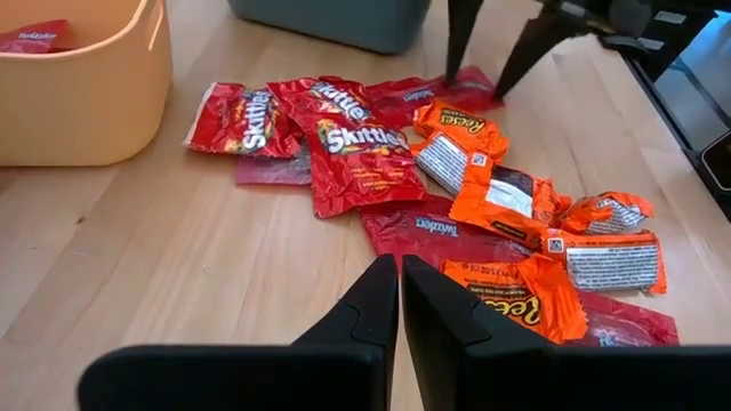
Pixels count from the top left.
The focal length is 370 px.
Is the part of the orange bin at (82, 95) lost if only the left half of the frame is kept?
No
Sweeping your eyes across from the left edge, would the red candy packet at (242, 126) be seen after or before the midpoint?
Before
